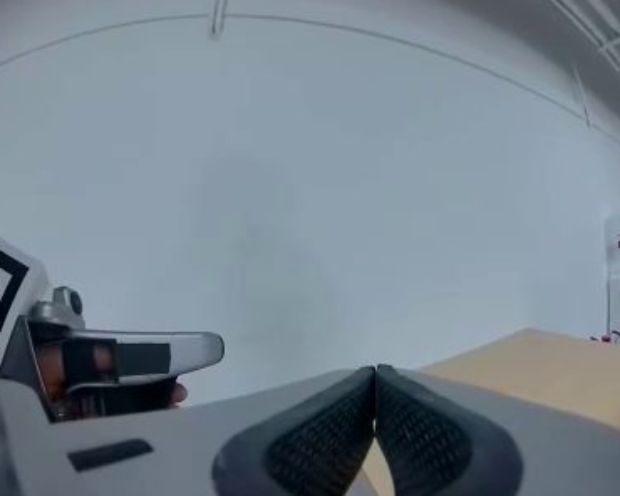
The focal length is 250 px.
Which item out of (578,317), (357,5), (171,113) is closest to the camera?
(171,113)

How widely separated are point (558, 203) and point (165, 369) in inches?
63.92

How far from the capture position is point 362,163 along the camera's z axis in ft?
2.577

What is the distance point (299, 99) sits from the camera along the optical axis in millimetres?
765

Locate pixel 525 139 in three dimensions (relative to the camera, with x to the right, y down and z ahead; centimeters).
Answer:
(104.6, -55.5, 90.0)

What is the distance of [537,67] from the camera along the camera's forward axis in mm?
964

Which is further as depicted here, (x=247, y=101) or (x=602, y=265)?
(x=602, y=265)

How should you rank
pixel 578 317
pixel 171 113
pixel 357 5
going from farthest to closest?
pixel 578 317 → pixel 357 5 → pixel 171 113

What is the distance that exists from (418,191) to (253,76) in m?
0.678

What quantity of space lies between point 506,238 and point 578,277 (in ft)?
2.384

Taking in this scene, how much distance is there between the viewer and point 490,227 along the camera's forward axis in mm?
844

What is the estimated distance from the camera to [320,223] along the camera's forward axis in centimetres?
76.3

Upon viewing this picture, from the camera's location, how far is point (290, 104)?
2.496ft

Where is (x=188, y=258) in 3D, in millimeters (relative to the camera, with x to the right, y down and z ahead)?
(-341, 31, 714)

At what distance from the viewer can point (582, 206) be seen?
95.6 cm

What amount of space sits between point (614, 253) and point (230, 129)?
2.296 m

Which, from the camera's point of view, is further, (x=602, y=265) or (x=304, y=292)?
(x=602, y=265)

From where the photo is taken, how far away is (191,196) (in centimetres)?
71.9

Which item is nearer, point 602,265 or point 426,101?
point 426,101

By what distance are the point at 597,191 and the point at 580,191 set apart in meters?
0.312

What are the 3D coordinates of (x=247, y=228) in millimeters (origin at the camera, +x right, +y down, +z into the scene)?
(-179, -54, 737)

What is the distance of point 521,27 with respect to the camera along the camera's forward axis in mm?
979

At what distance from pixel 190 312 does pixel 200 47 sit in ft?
2.741
